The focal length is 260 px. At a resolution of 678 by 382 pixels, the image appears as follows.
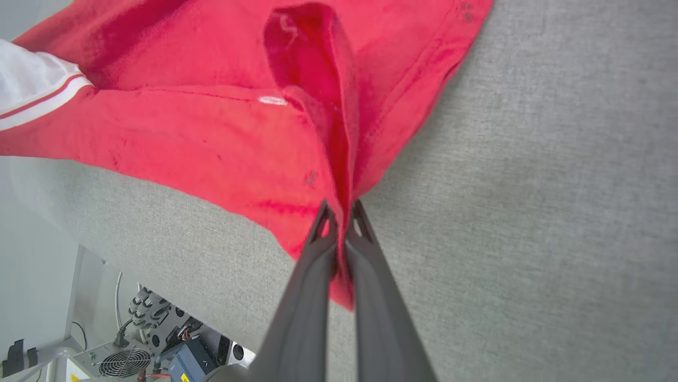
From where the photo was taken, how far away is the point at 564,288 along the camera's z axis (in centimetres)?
12.2

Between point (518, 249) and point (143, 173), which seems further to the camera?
point (143, 173)

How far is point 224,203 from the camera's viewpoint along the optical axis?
195mm

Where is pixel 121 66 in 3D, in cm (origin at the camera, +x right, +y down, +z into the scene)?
(-20.9, -11.8, 24.2)

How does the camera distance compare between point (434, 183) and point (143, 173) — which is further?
point (143, 173)

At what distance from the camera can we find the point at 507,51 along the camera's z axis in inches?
5.18

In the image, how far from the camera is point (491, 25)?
0.14 m

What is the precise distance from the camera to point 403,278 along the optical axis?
0.490 ft

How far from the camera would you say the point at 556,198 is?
0.12 m

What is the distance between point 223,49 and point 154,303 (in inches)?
22.45

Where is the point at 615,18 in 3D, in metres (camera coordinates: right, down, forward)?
(0.135, -0.082, 0.116)

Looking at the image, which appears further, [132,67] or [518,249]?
[132,67]

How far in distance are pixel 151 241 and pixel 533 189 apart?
293 mm

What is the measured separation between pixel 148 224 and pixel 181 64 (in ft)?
0.47

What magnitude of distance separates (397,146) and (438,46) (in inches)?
2.36

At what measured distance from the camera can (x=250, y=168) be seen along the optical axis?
180mm

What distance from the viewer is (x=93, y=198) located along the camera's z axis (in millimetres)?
265

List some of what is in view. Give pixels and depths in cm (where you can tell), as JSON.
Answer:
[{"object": "red fabric", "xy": [211, 122], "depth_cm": 18.3}, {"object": "fan", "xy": [124, 361]}]
